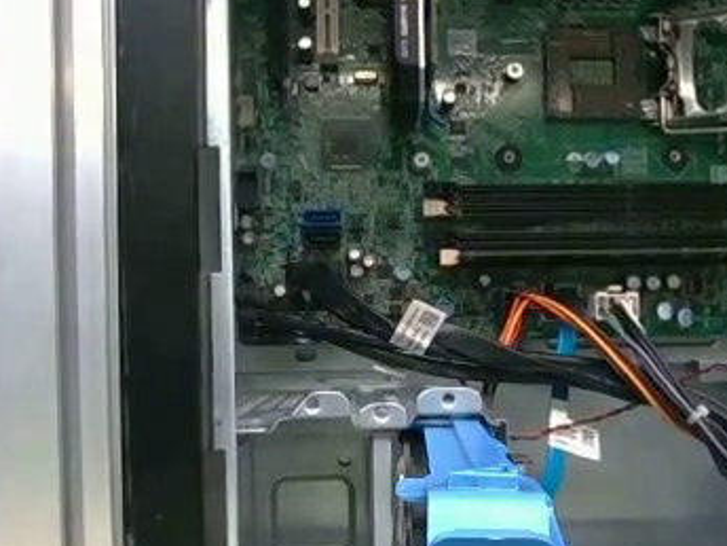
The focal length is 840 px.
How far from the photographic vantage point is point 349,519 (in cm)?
37.4

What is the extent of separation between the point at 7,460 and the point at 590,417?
0.839 feet

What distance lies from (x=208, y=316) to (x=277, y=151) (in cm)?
16.9

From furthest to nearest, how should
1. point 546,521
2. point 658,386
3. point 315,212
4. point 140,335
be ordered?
1. point 315,212
2. point 658,386
3. point 140,335
4. point 546,521

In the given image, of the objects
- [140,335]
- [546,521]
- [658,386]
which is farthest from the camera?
[658,386]

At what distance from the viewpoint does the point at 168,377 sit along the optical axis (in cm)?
20.6

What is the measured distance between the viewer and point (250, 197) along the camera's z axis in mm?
358

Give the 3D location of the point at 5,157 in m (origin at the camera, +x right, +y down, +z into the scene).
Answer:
(-0.161, -0.051, 0.389)

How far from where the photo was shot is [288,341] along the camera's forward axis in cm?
36.2

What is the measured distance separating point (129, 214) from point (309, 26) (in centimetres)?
18.6

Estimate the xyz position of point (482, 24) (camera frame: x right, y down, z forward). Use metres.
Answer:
(0.053, -0.109, 0.373)

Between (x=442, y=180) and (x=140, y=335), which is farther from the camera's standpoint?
(x=442, y=180)

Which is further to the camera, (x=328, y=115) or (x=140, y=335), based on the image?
(x=328, y=115)

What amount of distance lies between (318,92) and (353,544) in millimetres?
201

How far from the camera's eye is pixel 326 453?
14.75 inches

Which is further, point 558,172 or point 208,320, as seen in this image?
point 558,172

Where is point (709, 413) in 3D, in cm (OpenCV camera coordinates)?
(13.1, 5.3, 30.8)

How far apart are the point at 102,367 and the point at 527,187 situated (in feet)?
0.672

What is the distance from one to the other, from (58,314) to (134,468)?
0.653ft

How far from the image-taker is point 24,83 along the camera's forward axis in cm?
39.1

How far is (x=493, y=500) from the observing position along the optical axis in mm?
121

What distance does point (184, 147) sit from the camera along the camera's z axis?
0.210m

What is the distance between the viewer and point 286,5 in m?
0.368
